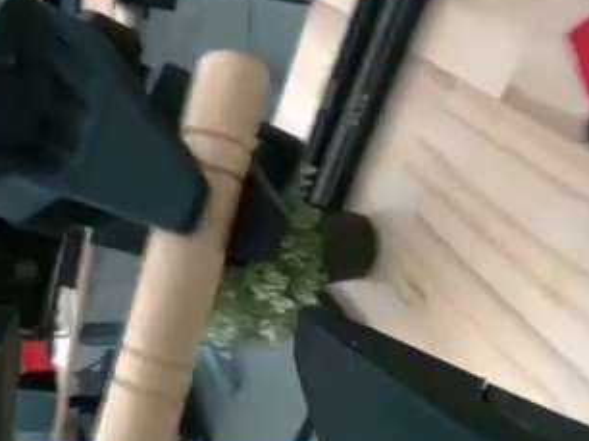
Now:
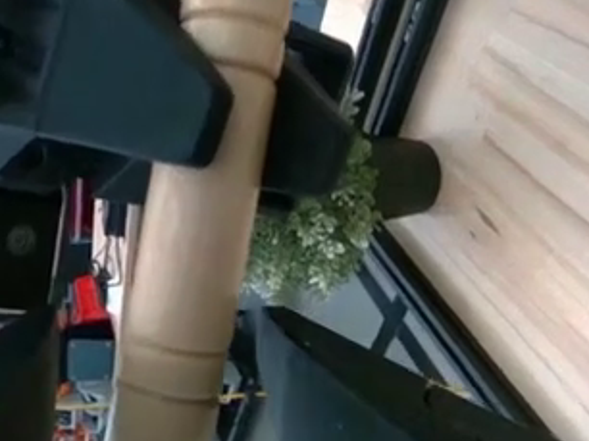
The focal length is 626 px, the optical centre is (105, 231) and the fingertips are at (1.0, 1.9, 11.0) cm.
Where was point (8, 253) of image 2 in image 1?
[13, 281]
